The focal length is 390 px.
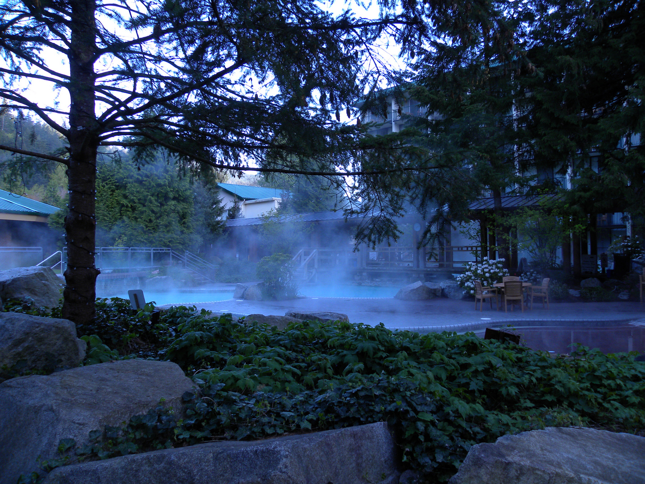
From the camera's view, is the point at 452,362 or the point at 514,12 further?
the point at 514,12

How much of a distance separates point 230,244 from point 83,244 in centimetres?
2052

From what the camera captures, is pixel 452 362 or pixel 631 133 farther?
pixel 631 133

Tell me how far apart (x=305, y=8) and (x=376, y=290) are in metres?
14.8

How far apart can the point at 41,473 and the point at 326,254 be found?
745 inches

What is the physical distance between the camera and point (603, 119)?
976 cm

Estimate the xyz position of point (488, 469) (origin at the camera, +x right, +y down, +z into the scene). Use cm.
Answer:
(71, 98, 169)

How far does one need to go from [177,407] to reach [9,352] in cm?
143

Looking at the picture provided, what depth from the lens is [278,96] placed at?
387 cm

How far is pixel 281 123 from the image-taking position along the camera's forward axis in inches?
150

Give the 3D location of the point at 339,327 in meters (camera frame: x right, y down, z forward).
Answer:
(0.18, 0.89, 4.11)

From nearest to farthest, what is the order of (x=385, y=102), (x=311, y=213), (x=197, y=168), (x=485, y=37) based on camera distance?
1. (x=485, y=37)
2. (x=385, y=102)
3. (x=197, y=168)
4. (x=311, y=213)

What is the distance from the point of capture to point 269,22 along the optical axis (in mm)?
3402

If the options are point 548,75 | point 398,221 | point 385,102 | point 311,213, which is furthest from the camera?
point 311,213

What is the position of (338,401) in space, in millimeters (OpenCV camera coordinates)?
(95, 932, 2303)

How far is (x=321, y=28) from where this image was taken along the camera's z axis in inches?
146

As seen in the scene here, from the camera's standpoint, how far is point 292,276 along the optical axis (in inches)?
497

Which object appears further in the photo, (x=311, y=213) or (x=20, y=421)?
(x=311, y=213)

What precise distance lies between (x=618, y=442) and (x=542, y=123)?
1055 cm

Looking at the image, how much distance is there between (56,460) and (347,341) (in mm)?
2163

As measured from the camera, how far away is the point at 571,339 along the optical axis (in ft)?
22.9

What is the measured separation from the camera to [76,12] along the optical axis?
133 inches

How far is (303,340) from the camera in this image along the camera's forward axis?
12.7 ft
